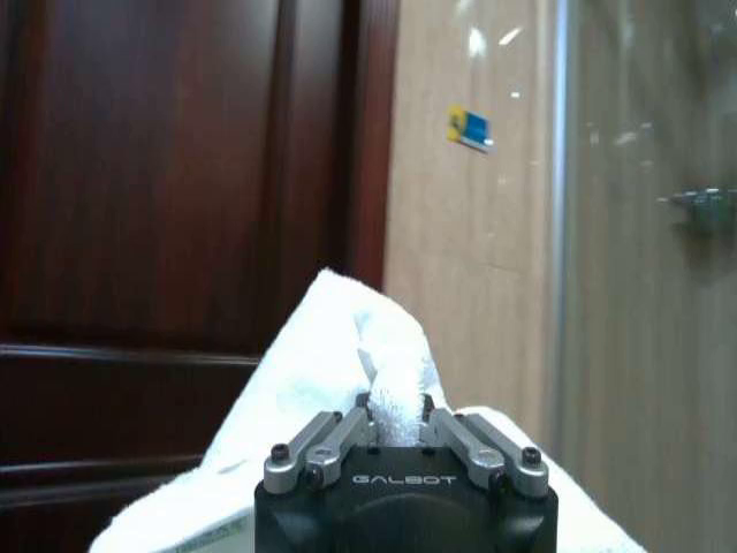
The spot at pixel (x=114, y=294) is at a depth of 65.9 cm.
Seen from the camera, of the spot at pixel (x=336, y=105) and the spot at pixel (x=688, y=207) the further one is the spot at pixel (x=688, y=207).
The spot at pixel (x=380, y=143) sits 77.0 cm from the camera.
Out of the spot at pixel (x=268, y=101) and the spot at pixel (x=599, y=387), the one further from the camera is the spot at pixel (x=599, y=387).
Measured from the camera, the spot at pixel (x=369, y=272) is 74.3 cm away.
